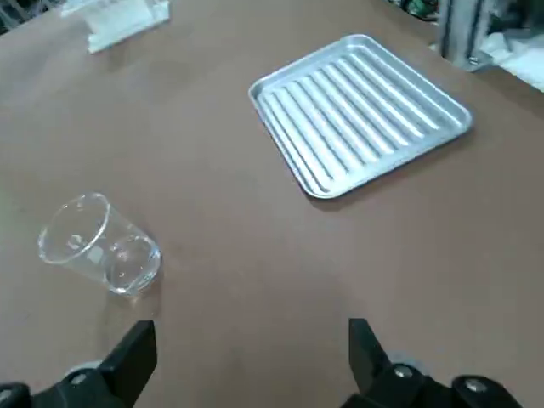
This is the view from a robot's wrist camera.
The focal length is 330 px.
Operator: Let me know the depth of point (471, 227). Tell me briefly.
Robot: The z-distance from the camera to point (471, 227) is 0.295 m.
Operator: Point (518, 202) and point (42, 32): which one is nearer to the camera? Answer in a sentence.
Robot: Checking point (518, 202) against point (42, 32), the one with less depth is point (518, 202).
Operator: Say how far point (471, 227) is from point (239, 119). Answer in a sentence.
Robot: The direct distance between point (471, 227) and point (239, 119) works out to 0.328 m.
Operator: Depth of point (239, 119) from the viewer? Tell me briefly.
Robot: Point (239, 119) appears at a camera distance of 0.480 m.
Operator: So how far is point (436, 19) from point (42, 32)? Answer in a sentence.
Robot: The real-world distance between point (436, 19) and point (42, 32) is approximately 1.123 m.
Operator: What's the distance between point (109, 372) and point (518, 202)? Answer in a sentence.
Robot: The real-world distance between point (109, 372) and point (518, 202) is approximately 0.338 m.
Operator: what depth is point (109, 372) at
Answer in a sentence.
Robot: The distance from the camera to point (109, 372) comes out to 0.105 m.
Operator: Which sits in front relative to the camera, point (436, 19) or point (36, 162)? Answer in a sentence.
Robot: Between point (436, 19) and point (36, 162), the one closer to the camera is point (436, 19).
